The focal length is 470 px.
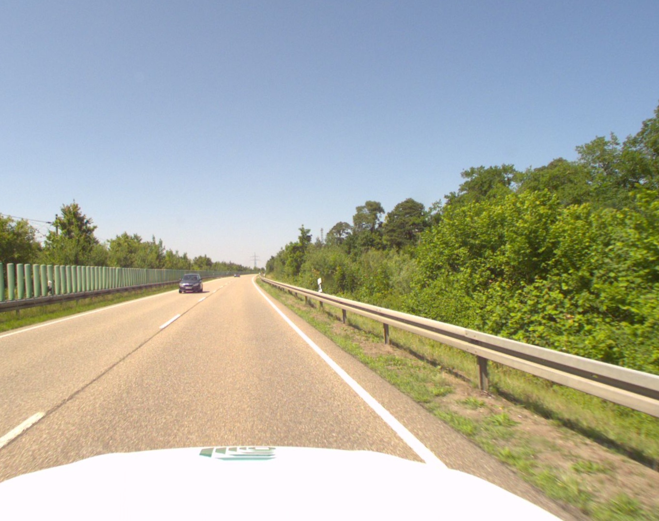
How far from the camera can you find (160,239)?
57.5 metres

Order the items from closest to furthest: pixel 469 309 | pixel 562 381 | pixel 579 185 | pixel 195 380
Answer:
1. pixel 562 381
2. pixel 195 380
3. pixel 469 309
4. pixel 579 185

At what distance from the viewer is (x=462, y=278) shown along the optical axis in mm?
13543

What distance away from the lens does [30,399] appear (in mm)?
5078

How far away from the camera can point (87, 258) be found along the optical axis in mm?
31826

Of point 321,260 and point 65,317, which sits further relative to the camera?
point 321,260

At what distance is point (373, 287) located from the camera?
98.3 ft

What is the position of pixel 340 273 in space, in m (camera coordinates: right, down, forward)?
(0.49, 1.02, 36.54)

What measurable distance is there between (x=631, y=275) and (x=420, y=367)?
3764 mm

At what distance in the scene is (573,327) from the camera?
366 inches

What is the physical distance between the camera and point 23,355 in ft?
25.8

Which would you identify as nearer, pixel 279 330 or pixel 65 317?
pixel 279 330

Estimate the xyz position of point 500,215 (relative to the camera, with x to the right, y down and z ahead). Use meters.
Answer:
(4.02, -1.08, 12.79)

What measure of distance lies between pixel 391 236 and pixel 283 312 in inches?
2550

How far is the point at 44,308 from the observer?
16070 millimetres

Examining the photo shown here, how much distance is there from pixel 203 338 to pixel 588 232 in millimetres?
8295

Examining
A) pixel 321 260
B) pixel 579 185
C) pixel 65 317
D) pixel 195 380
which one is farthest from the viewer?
pixel 579 185

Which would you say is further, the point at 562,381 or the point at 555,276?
the point at 555,276

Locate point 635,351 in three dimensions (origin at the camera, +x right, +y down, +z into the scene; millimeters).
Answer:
(4094, 1262, 7553)

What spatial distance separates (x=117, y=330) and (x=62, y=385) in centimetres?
614

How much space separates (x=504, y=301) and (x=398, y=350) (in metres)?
3.74

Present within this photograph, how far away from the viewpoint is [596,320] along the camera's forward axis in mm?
9353

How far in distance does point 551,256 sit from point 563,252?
1.25 ft
